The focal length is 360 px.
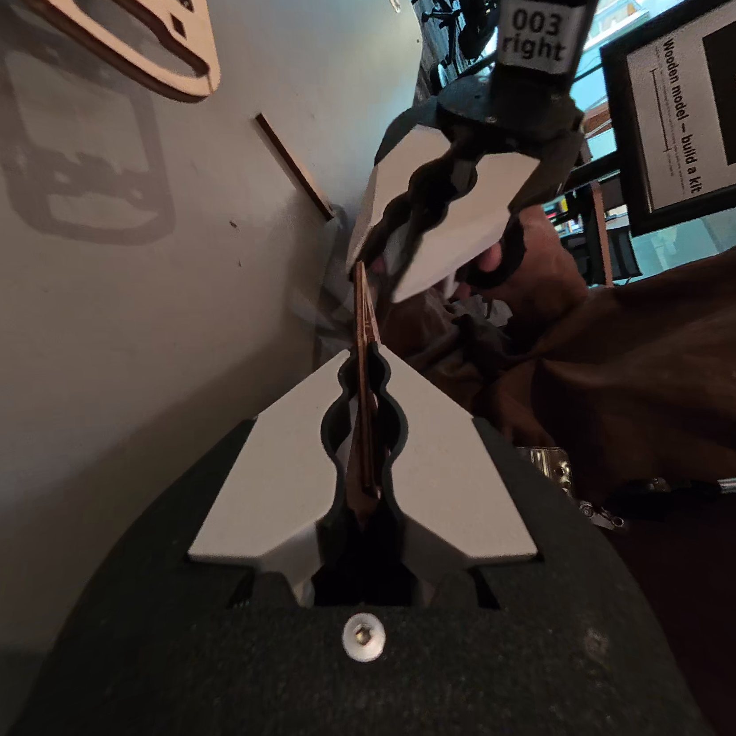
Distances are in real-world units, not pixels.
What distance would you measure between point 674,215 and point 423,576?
532mm

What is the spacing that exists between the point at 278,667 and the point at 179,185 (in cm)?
13.6

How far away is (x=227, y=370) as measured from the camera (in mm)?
121

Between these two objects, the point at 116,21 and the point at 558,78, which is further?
the point at 558,78

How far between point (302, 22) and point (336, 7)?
0.067 metres

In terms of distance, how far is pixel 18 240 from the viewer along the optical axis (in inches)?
3.28

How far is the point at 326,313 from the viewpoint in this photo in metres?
0.174

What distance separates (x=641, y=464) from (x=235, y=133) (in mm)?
278

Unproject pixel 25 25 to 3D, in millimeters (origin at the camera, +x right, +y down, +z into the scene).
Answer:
(-86, -86, 96)

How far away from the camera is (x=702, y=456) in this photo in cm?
20.4

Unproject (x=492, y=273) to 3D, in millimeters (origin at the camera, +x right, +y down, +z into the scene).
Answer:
(73, -55, 216)

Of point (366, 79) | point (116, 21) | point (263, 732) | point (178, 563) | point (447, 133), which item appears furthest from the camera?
point (366, 79)

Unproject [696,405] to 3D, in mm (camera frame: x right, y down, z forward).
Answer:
(195, 23, 212)

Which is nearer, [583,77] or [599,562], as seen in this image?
[599,562]

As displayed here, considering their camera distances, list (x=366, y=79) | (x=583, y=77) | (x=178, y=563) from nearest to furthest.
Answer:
(x=178, y=563) < (x=366, y=79) < (x=583, y=77)

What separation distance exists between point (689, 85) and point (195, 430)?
24.22 inches

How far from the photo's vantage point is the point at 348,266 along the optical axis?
15.5 cm

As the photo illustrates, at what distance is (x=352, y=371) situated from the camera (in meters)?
0.122

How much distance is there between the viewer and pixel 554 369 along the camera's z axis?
27.4 centimetres

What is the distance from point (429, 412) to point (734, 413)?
216 millimetres

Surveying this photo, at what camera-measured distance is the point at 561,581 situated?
2.29 inches

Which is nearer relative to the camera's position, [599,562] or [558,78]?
[599,562]

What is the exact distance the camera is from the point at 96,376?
89 millimetres
